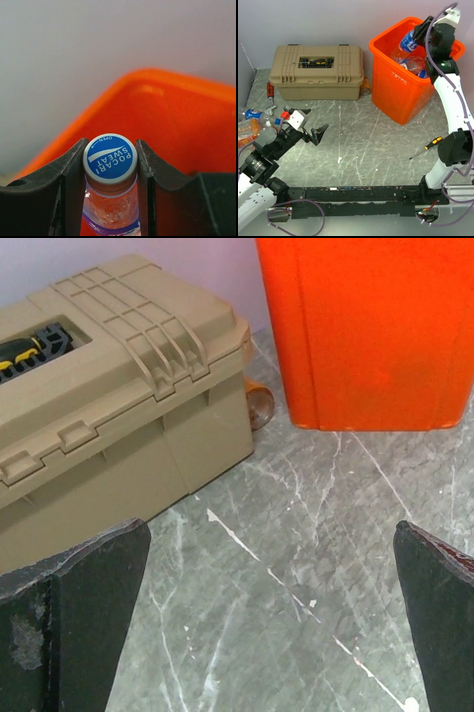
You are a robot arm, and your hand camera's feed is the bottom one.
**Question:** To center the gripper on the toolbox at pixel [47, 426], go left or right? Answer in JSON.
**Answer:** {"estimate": "left"}

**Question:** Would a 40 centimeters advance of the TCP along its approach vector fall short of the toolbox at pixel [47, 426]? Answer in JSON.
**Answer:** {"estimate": false}

